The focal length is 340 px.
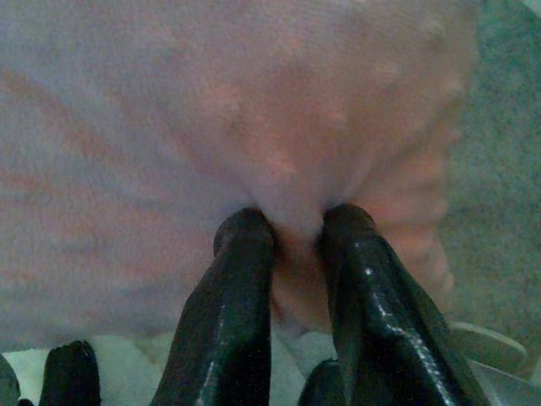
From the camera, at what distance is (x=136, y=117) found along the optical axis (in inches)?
3.17

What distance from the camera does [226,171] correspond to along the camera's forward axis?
8.4cm

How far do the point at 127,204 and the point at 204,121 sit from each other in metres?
0.04

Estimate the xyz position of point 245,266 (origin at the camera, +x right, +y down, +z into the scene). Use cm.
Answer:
(-0.5, 1.3, 6.8)

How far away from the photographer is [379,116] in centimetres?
8.7

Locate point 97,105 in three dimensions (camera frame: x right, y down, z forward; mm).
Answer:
(-41, -23, 80)

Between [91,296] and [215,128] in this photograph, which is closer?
[215,128]

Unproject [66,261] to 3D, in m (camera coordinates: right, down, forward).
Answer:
(-0.059, 0.017, 0.099)

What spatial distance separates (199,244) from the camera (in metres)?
0.10

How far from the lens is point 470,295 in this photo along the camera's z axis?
0.36 metres

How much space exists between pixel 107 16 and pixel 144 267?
0.219ft

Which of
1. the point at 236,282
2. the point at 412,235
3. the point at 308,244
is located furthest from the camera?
the point at 412,235

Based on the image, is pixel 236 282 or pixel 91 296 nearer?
pixel 236 282

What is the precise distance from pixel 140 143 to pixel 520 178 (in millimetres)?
415

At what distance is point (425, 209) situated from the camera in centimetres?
11.4

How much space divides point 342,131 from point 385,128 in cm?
1.4

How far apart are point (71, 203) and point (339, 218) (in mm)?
71

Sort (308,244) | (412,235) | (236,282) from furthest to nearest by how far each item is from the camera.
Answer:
1. (412,235)
2. (308,244)
3. (236,282)

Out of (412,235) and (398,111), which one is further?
(412,235)

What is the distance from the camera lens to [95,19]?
7.1 cm

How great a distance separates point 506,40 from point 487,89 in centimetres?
6.2

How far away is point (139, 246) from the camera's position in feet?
0.33

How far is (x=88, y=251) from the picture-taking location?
9.9 cm
